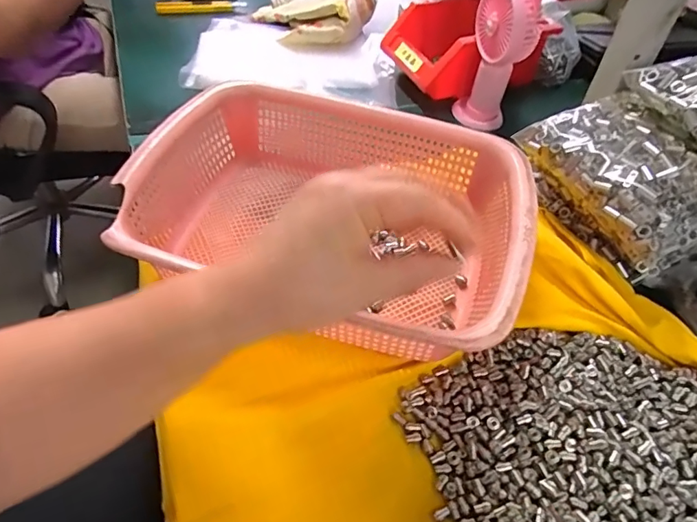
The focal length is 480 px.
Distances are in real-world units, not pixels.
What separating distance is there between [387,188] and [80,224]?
1.39 m

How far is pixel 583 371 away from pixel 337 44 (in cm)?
51.0

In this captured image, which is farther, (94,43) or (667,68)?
(94,43)

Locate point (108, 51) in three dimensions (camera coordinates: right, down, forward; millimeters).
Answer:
(-531, -465, 1070)

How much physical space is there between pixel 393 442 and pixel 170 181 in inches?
10.42

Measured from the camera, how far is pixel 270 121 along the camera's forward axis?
0.46 meters

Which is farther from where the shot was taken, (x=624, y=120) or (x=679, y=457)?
(x=624, y=120)

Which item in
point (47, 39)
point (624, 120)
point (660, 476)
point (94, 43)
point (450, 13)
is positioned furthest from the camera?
point (94, 43)

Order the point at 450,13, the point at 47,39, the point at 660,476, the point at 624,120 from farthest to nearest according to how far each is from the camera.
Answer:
1. the point at 47,39
2. the point at 450,13
3. the point at 624,120
4. the point at 660,476

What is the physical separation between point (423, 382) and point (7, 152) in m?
0.99

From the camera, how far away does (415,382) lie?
1.131 feet

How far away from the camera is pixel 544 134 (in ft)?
1.38

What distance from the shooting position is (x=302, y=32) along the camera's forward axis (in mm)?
633

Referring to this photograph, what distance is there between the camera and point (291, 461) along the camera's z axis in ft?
1.00

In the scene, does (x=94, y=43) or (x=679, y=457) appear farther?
(x=94, y=43)

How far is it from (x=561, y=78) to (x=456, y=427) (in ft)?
1.68

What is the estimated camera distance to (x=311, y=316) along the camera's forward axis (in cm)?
23.0

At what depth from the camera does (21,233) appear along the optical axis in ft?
4.36

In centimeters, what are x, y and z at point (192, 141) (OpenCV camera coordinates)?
(-13.3, -10.2, 41.2)

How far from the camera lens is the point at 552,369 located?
346 millimetres

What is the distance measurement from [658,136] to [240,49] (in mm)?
518

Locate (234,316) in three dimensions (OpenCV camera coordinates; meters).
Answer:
(-0.052, 0.026, 0.222)

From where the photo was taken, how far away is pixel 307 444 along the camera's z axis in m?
0.31
